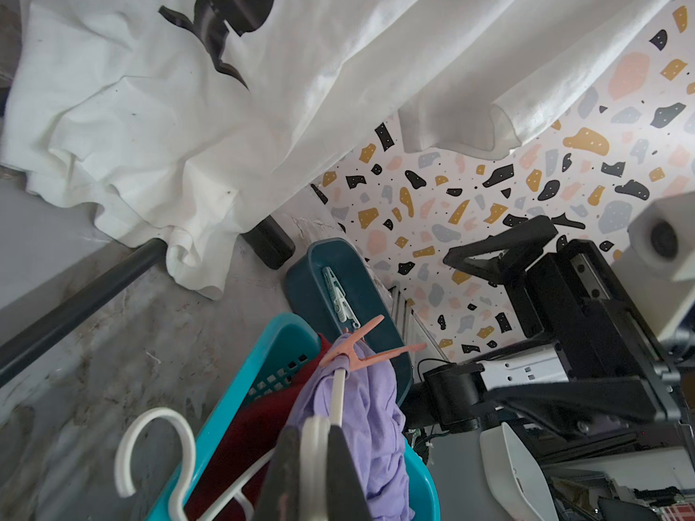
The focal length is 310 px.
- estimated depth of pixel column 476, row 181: 26.9 inches.
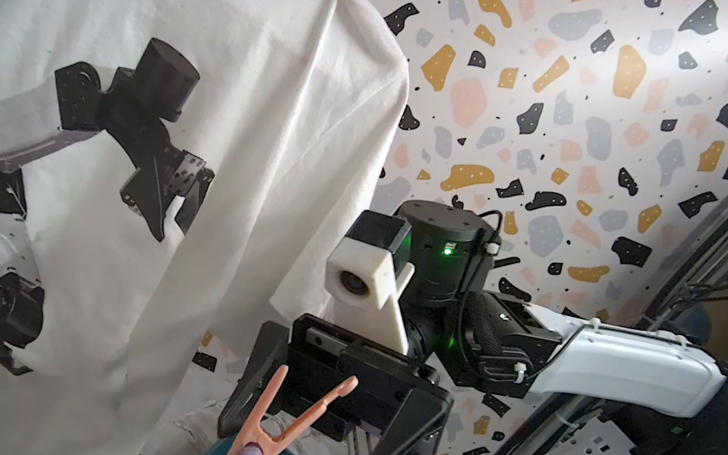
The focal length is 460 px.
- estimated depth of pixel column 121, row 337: 12.5 inches.
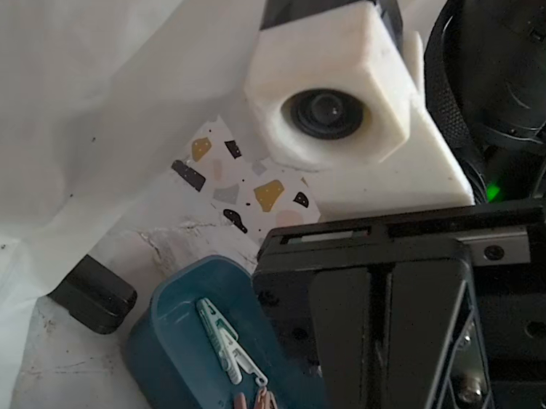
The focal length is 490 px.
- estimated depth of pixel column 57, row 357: 16.7 inches.
